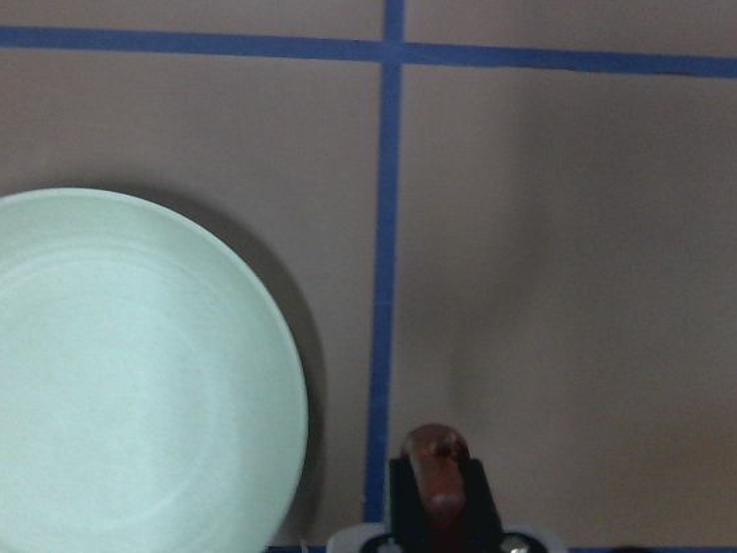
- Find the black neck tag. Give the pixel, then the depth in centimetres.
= not in this picture
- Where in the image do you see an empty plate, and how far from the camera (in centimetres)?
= column 103, row 397, 29 centimetres
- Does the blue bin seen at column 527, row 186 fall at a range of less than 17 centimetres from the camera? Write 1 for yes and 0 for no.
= no blue bin visible
